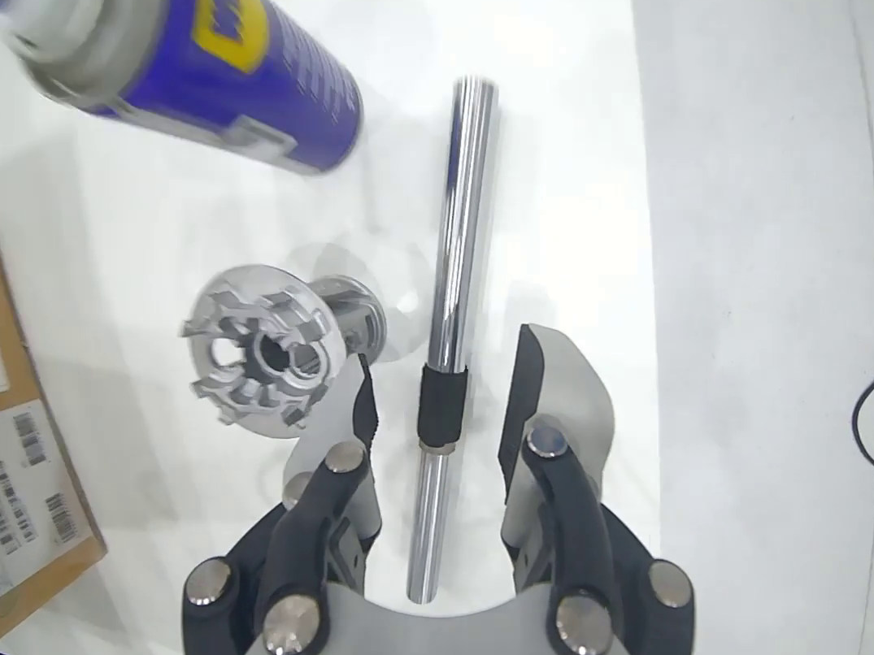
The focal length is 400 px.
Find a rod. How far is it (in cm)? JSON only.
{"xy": [459, 236], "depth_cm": 14.5}
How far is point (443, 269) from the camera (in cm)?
14.9
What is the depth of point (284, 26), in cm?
10.6
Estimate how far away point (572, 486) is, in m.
0.07
